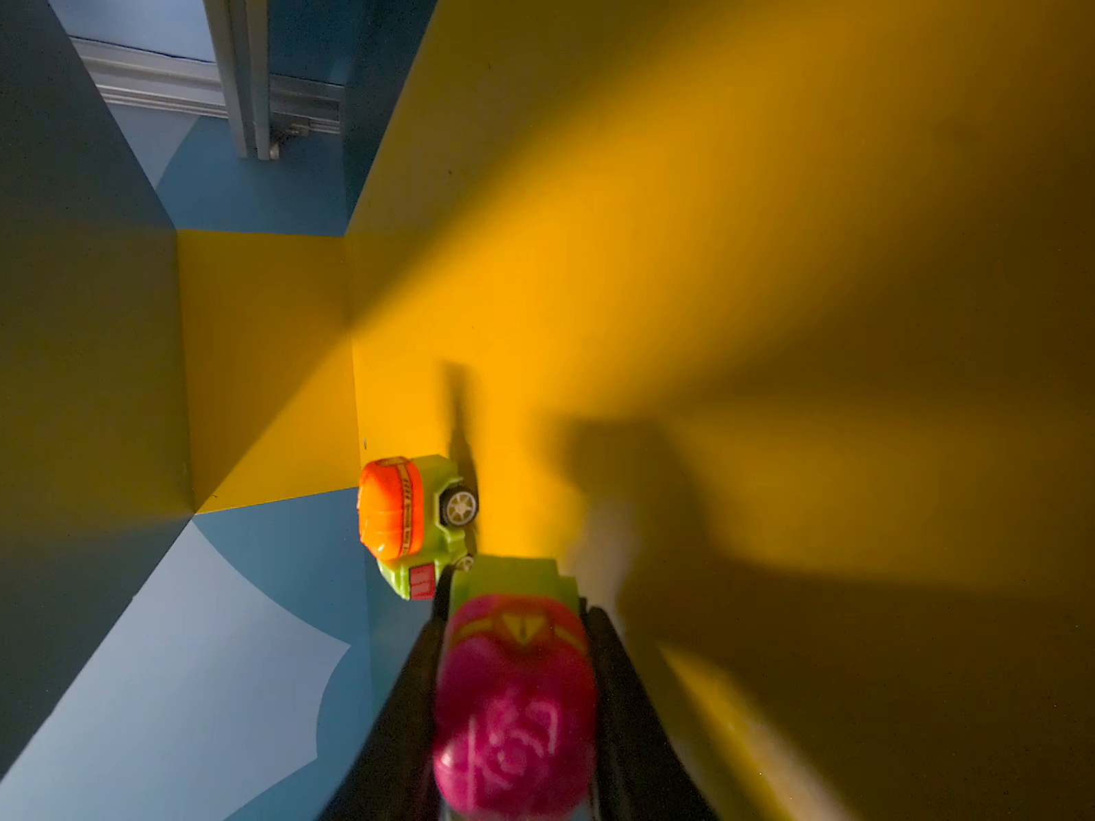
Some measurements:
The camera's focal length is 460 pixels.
How wide is the orange-topped green car, so I know how far to open the claw? I need it in centimetres. Leave out the unit.
Answer:
3.6
distance camera the orange-topped green car
I need it in centimetres. Leave out the unit.
Answer:
15.2
